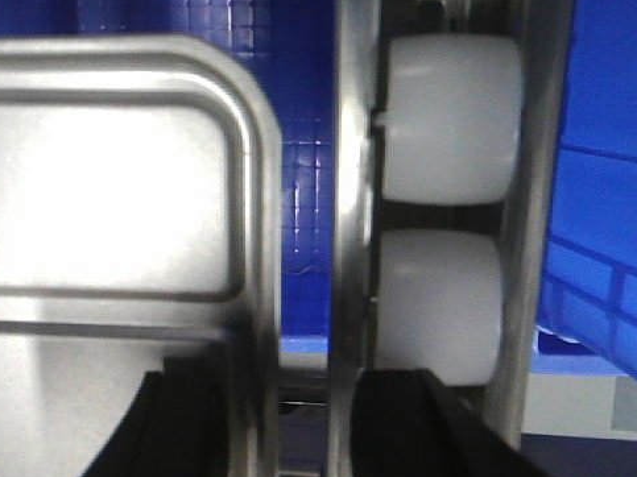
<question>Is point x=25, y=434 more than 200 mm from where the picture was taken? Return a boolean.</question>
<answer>False</answer>
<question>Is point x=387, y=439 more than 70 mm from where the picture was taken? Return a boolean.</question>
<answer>True</answer>
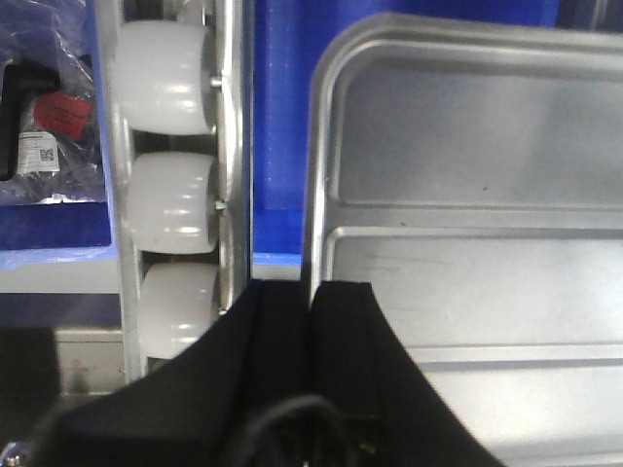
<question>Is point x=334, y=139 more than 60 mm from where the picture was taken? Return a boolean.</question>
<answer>True</answer>
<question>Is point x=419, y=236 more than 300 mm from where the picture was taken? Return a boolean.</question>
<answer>False</answer>
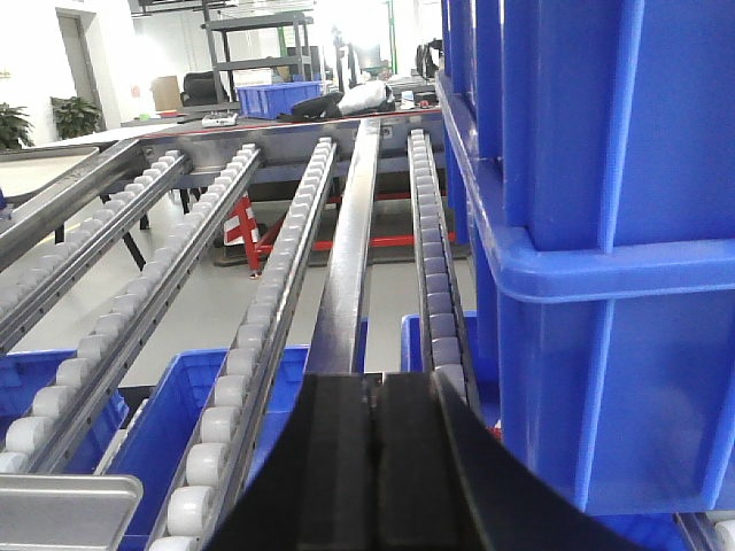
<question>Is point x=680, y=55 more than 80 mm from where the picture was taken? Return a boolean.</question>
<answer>True</answer>
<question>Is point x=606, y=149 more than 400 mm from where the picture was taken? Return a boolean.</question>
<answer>False</answer>
